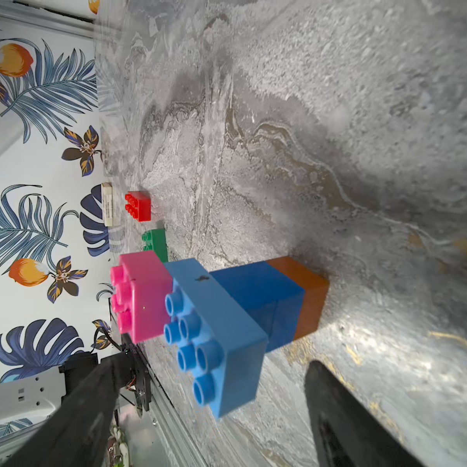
Does the orange brick at pixel column 315, row 286 lie within pixel columns width / 2 to width?

Yes

Sorting detections by x ascending, would the orange brick at pixel column 315, row 286 come after or before an object sitting exactly at the image centre?

After

If the gripper pulled the green lego brick at pixel column 154, row 237 sideways toward itself, which way would the green lego brick at pixel column 154, row 237 slide, left or right, from the camera's view?

Right

Would lifting the pink brick at pixel column 141, row 278 straight up in the picture leave it on the right side of the image?

No

Which way, left or right, would the pink brick at pixel column 141, row 278 travel in the picture if someone kicked it straight at the blue block at pixel column 219, row 337?

Right

